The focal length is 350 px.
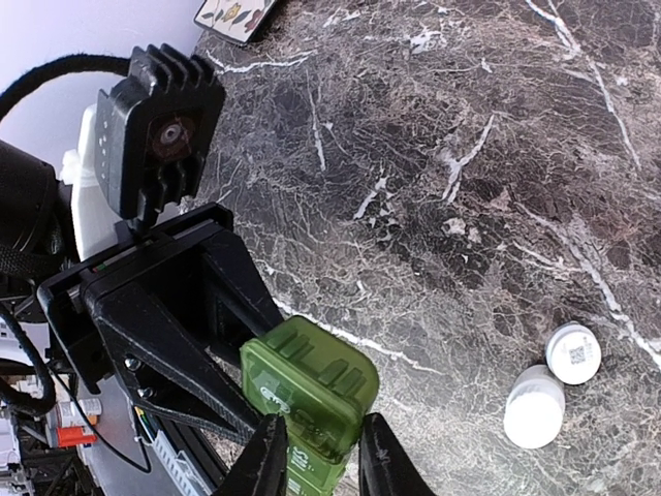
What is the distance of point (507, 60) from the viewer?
207 mm

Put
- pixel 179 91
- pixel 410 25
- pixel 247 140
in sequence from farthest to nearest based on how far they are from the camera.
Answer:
pixel 247 140 → pixel 410 25 → pixel 179 91

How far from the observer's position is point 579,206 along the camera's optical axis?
6.91 inches

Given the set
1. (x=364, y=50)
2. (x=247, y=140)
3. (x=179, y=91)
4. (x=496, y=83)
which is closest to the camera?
(x=179, y=91)

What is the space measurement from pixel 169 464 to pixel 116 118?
0.481 m

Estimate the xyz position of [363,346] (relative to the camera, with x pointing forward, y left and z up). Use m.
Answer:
(0.255, -0.031, -0.073)

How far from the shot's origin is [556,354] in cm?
13.7

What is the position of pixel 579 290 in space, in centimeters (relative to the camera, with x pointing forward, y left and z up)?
(17.1, -15.4, -2.5)

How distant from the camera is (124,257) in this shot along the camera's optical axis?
12.8 cm

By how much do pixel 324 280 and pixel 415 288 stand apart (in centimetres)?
7.7

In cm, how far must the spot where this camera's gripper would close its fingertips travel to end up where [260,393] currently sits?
2.2

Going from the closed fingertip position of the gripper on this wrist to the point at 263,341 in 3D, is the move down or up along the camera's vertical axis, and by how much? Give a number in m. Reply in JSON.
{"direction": "up", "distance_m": 0.025}

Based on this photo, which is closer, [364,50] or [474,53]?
[474,53]

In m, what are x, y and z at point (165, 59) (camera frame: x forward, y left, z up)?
(0.082, 0.043, 0.052)

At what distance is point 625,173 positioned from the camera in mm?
158

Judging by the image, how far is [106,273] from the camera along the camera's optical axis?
0.119 m

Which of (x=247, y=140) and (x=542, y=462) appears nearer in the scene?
(x=542, y=462)

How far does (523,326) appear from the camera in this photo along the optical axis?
0.624ft

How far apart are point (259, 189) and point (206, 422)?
25.3 cm

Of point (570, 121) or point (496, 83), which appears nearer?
point (570, 121)

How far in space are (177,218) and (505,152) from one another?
7.99 inches

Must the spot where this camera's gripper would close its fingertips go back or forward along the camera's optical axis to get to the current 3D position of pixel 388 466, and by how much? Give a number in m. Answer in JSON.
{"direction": "back", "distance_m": 0.029}

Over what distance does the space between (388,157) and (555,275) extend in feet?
0.481

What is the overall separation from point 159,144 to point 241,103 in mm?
319

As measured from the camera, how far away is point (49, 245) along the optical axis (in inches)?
6.10

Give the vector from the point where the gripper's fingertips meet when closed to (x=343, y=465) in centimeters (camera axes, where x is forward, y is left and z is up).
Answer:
(0.2, -0.7, -1.5)

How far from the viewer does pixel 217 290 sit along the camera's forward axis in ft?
0.468
